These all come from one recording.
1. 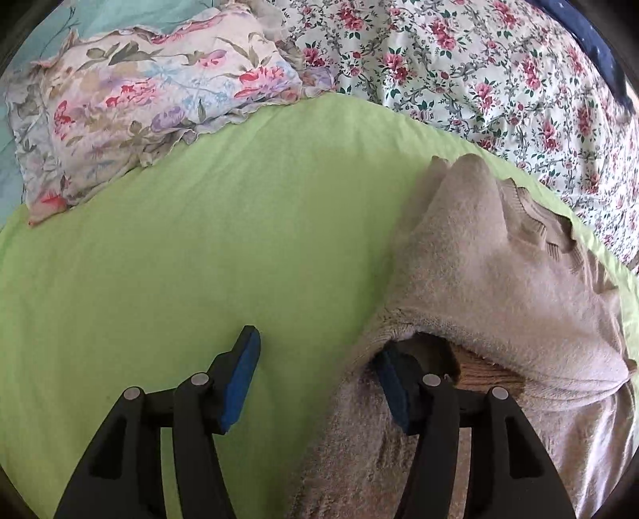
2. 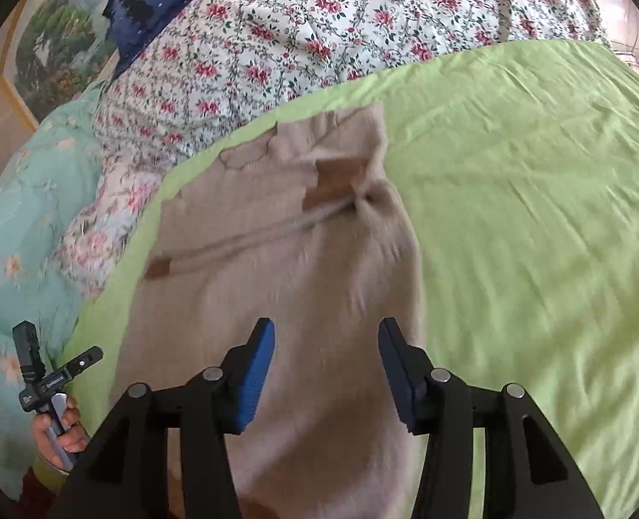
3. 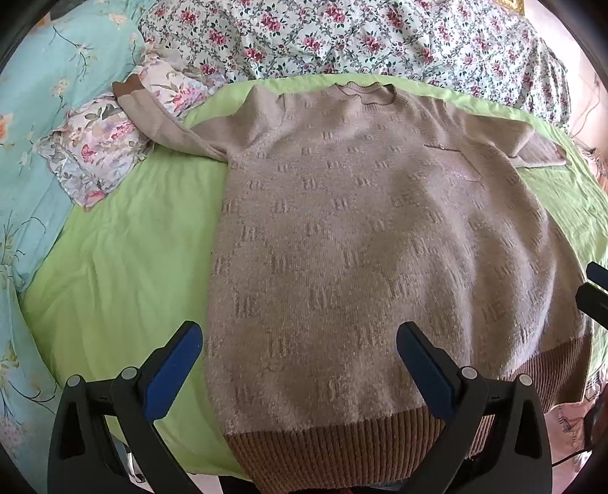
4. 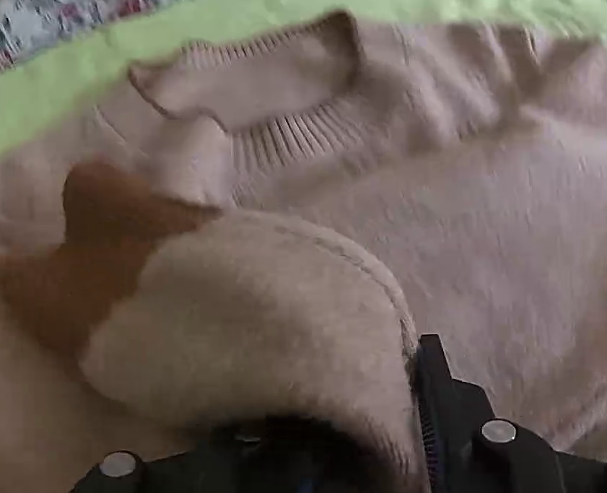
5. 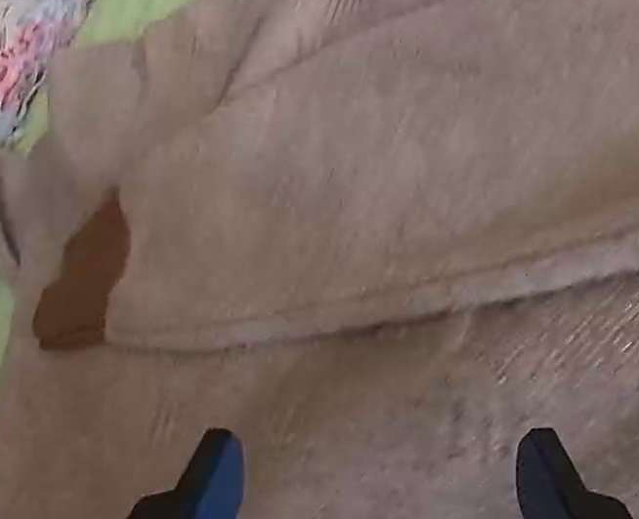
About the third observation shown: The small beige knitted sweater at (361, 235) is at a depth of 7 inches.
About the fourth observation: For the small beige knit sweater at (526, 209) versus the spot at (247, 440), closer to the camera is the spot at (247, 440).
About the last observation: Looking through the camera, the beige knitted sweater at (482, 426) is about 6 inches away.
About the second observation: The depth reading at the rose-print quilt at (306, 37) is 15 inches.
